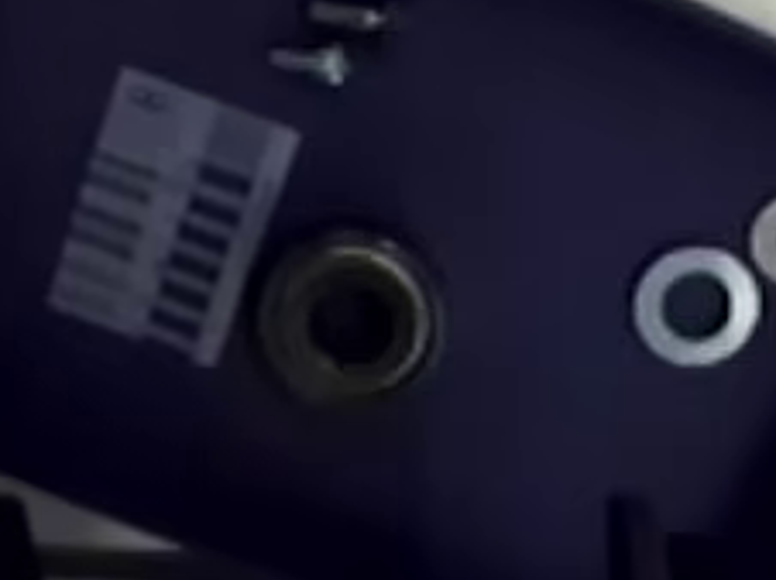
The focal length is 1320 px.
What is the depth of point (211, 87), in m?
0.229
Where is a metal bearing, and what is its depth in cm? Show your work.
Pixel: (695, 262)
Edge pixels: (633, 307), (760, 307)
Size in the image = 760 - 633 = 127 px
Real size ≈ 2.4 cm
Depth = focal length · real size / size in the image = 1320 · 2.4 / 127 = 24.9 cm
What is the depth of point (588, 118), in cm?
23.4
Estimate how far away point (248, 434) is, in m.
0.256
